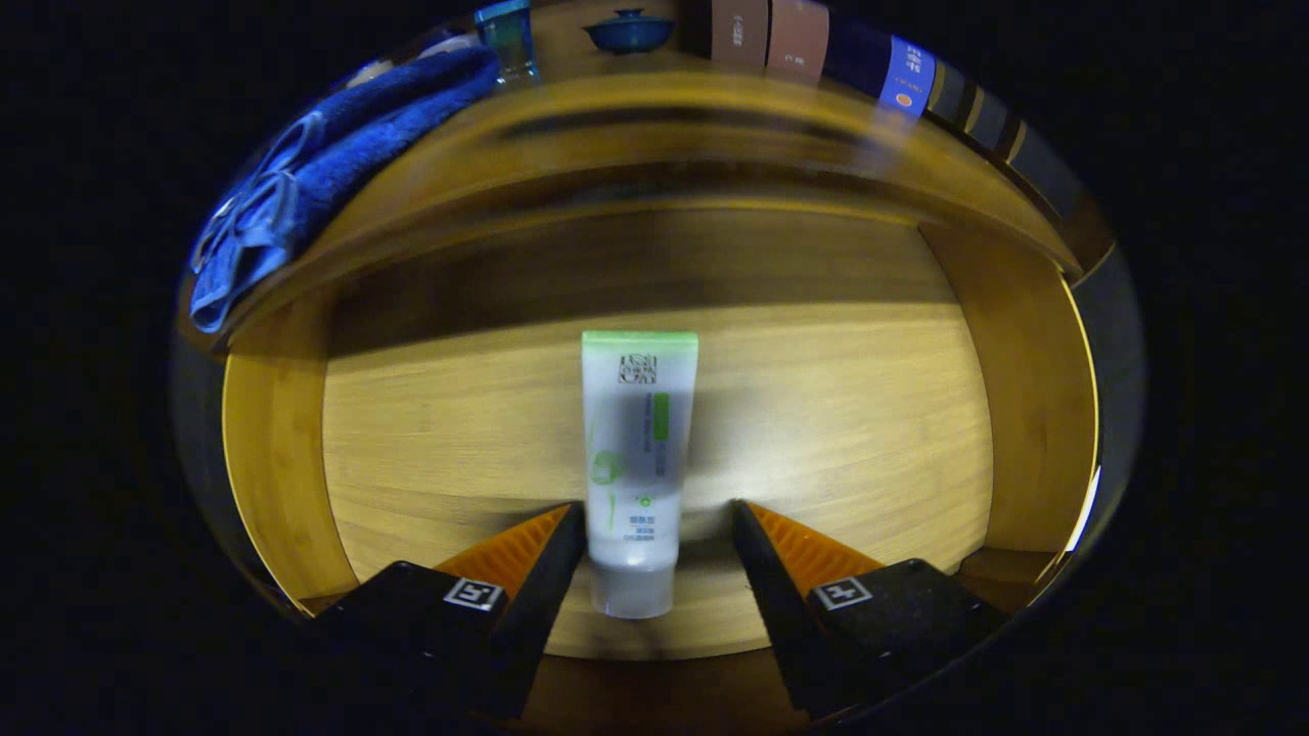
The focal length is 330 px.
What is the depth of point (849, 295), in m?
0.170
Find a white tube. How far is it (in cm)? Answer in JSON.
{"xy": [625, 484], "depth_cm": 11.6}
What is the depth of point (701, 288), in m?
0.169
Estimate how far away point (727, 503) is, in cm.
14.6
